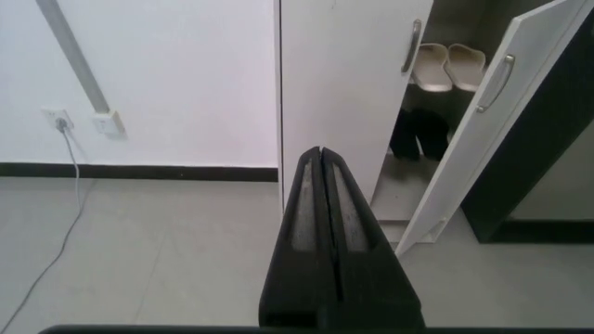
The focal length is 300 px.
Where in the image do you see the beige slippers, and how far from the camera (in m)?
(450,67), 0.650 m

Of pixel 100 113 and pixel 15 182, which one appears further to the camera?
pixel 15 182

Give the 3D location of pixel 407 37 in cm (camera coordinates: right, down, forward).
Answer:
(18.6, -21.9, 50.5)

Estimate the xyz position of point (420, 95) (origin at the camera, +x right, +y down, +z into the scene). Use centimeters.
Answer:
(36.8, -21.9, 89.4)

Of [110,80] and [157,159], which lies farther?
[157,159]

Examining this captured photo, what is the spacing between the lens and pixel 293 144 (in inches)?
26.04

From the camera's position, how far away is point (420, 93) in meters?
0.892

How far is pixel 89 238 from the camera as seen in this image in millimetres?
980

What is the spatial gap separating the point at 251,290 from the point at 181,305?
0.641 feet

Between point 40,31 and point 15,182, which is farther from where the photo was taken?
point 15,182

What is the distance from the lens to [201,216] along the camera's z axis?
104.0 cm

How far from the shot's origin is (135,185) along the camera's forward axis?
1.124m

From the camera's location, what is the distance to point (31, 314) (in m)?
0.834

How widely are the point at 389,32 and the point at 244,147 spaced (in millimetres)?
651

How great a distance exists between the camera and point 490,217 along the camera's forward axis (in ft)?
3.006

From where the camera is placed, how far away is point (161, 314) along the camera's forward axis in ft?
2.728

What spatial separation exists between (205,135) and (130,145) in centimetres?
26.8

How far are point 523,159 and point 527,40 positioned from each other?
0.487m
